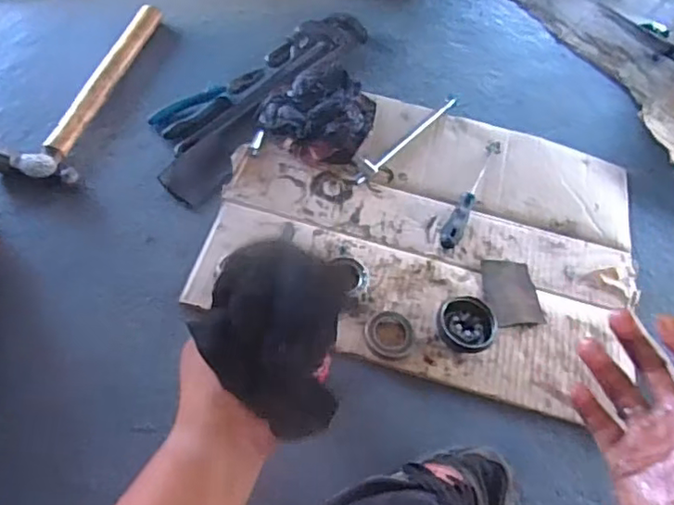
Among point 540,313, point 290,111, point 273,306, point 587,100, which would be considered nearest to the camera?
point 273,306

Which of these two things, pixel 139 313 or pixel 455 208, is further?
pixel 455 208

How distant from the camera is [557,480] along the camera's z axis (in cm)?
68.6

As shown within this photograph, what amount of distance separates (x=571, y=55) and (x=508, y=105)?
211mm

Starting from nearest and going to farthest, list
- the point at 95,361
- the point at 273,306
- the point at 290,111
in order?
the point at 273,306 < the point at 95,361 < the point at 290,111

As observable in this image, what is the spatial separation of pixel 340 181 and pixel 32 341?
456 millimetres

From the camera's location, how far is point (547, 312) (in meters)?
0.799

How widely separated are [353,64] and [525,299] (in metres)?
0.480

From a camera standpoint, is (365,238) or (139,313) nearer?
(139,313)

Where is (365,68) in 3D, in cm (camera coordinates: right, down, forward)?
(4.8, -31.2, 100.8)

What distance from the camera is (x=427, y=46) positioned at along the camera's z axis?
107.9cm

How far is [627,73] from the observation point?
43.08 inches

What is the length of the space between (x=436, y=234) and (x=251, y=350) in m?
0.491

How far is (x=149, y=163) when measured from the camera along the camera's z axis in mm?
863

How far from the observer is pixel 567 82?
1.047 metres

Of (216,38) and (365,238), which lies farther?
(216,38)

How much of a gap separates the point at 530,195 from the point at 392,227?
0.216m

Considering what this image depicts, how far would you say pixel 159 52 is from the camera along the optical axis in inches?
39.03

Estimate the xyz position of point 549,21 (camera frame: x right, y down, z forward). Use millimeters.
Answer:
(406, -443, 1155)

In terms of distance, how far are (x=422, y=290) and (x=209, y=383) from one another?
45.2 centimetres

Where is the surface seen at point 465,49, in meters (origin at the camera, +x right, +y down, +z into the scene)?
(0.234, -0.370, 1.091)

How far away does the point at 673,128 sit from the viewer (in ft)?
3.358

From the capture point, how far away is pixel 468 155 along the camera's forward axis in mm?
918
